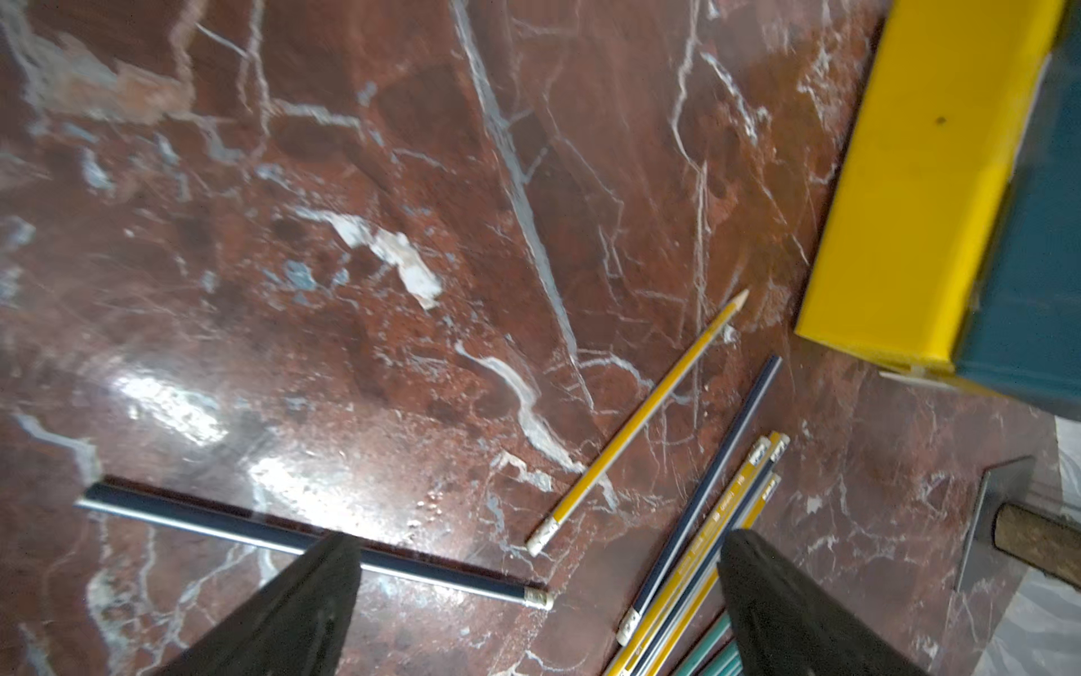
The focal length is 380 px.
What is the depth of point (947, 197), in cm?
18.5
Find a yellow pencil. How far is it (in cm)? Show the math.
Pixel: (659, 395)
Edges: (529, 551), (746, 289)
Size in the image = sqrt((746 - 529)**2 + (551 - 289)**2) = 340 px
True size ~ 18.0 cm
Depth = focal length * true size / size in the image = 380 * 18.0 / 340 = 20.1 cm
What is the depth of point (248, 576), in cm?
14.2
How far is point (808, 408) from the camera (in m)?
0.272
